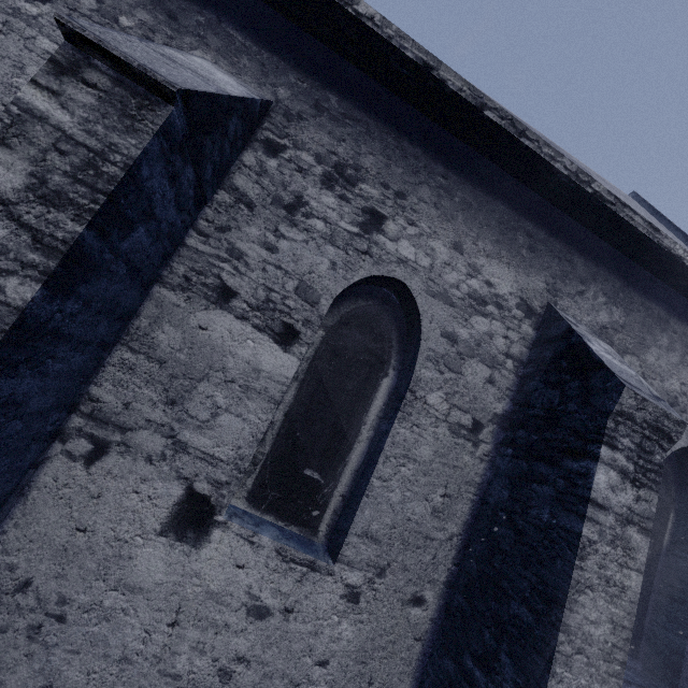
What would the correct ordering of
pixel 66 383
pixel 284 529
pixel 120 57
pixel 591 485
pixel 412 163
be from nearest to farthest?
pixel 120 57, pixel 66 383, pixel 591 485, pixel 284 529, pixel 412 163

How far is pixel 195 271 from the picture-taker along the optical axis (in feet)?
9.98

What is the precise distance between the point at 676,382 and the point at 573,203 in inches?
103

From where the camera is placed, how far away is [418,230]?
3635 millimetres

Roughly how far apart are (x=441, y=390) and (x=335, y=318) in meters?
1.32

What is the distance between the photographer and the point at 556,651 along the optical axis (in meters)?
2.27

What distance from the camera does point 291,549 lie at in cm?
298

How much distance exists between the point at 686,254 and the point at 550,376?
2.34 m

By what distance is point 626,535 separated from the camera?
255cm

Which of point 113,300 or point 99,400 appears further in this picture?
point 99,400

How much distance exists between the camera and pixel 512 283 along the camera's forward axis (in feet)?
12.6

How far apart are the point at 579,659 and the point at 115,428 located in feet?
12.2

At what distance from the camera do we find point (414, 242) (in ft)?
11.8

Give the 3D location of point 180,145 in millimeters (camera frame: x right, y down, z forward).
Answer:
(-1075, -1301, 2256)

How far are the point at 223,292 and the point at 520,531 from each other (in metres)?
3.29

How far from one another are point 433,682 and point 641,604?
3128 mm

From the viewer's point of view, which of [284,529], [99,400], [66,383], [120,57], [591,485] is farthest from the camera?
[284,529]

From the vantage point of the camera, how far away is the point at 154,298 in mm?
2936

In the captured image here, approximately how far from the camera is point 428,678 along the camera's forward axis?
3055 millimetres

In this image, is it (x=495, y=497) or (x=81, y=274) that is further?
(x=495, y=497)

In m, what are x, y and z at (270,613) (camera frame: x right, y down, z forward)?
(-0.62, 2.26, 2.89)

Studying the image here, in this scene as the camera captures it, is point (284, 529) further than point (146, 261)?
Yes

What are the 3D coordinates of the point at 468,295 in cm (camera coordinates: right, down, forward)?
(133, -53, 370)
